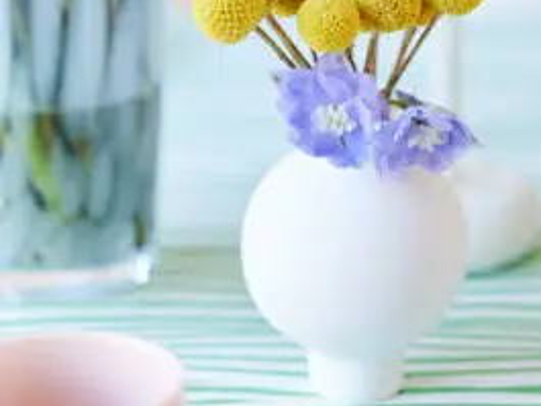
Question: So how far is the round white vase seen at <352, 268> from the lavender campanula flower seen at <331, 111>? [m] Return JSON.
Answer: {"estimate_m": 0.06}

Question: Which of the ceramic candlestick holder seen at <474, 176> and the round white vase seen at <352, 268> is at the greater distance from the camera? Return JSON.
Answer: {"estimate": "ceramic candlestick holder"}

Question: Calculate the distance from point <56, 133> to the small bud vase with flowers seen at <350, 141>. [m] Return JSON.
Answer: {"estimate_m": 0.17}

